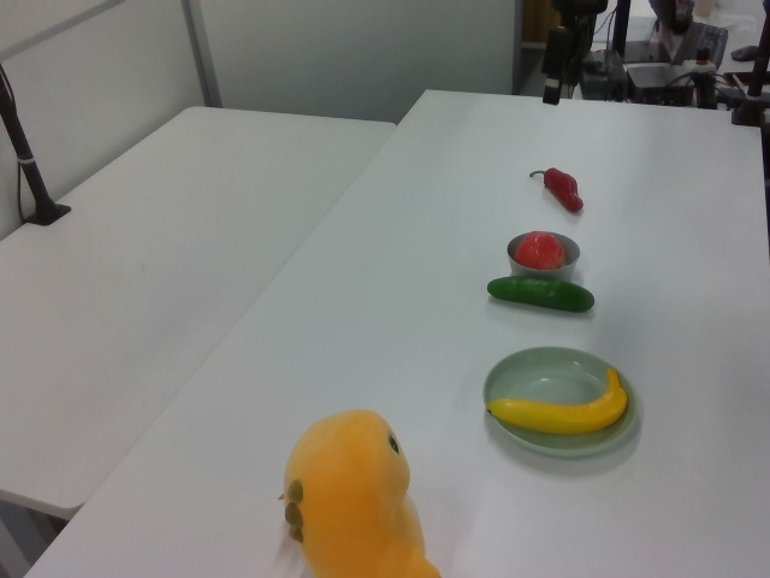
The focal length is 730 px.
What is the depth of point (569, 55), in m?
0.958
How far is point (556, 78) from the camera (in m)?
0.963
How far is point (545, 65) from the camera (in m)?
0.945
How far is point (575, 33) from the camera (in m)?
0.951
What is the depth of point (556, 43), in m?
0.930
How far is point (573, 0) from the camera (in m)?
0.925
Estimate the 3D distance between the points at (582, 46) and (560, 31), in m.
0.103
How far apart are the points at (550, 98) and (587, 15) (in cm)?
11.1
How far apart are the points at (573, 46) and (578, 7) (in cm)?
4.9
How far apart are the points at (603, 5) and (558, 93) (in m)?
0.119
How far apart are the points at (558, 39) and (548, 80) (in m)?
0.060
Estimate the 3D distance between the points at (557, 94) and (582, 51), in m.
0.092
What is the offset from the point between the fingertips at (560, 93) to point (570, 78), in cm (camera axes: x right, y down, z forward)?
2.2, -2.8, 2.7
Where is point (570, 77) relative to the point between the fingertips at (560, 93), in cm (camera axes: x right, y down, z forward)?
2.2, -2.9, 2.6
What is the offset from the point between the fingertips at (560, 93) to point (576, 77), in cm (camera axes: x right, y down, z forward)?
2.9, -2.8, 2.2
